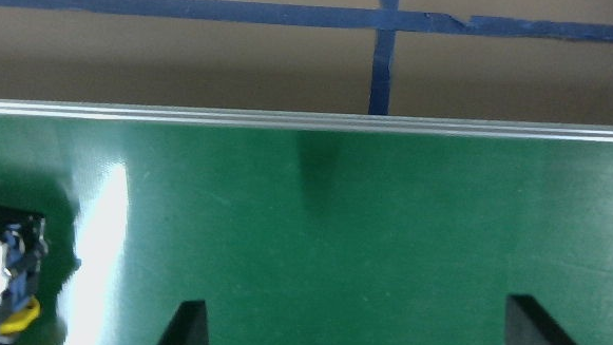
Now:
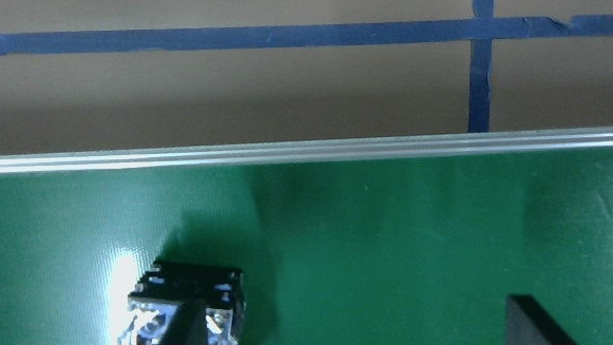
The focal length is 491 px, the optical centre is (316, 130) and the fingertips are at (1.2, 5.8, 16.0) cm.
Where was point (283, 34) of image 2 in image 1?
[200, 7]
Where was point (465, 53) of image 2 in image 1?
[370, 41]
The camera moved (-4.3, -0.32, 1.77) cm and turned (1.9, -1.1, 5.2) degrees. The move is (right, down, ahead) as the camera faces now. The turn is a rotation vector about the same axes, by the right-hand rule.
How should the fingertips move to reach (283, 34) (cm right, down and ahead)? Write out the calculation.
Same point in image 1: (200, 7)
Lens distortion: small
Corrected for the turn = (200, 7) rotated by (-1.9, 1.1, -5.2) degrees = (201, 35)
Disparity in x = 201 - 283 = -82 px
Pixels from centre = 201 - 316 = -115 px
Depth = (focal length * move right - pixels from centre * move ahead) / disparity = (491 * (-4.3) - (-115) * 1.77) / (-82) = (-2111.3 - (-203.55)) / (-82) = -1907.75 / (-82) = 23.3 cm
Right of the camera = (x - centre x) * depth / focal length = (283 - 316) * 23.3 / 491 = -1.6 cm
Down from the camera = (y - centre y) * depth / focal length = (34 - 130) * 23.3 / 491 = -4.6 cm
From the fingertips = (right, down, depth) - fingertips = (-1.6, -4.6, 23.3) - (1.2, 5.8, 16.0) = (-2.8, -10.4, 7.3) cm
Is that point where the fingertips would close? no
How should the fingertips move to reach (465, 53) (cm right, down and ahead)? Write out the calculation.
Same point in image 1: (370, 41)
Lens distortion: small
Corrected for the turn = (370, 41) rotated by (-1.9, 1.1, -5.2) degrees = (372, 53)
Disparity in x = 372 - 465 = -93 px
Pixels from centre = 372 - 316 = 56 px
Depth = (focal length * move right - pixels from centre * move ahead) / disparity = (491 * (-4.3) - 56 * 1.77) / (-93) = (-2111.3 - 99.12) / (-93) = -2210.42 / (-93) = 23.8 cm
Right of the camera = (x - centre x) * depth / focal length = (465 - 316) * 23.8 / 491 = 7.2 cm
Down from the camera = (y - centre y) * depth / focal length = (53 - 130) * 23.8 / 491 = -3.7 cm
From the fingertips = (right, down, depth) - fingertips = (7.2, -3.7, 23.8) - (1.2, 5.8, 16.0) = (6.0, -9.5, 7.8) cm
Is that point where the fingertips would close? no
